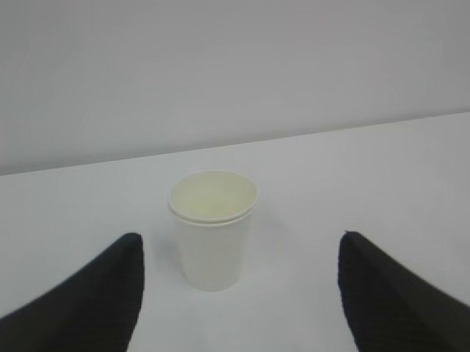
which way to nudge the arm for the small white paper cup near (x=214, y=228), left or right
left
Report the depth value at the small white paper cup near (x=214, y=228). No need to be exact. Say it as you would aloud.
ten inches
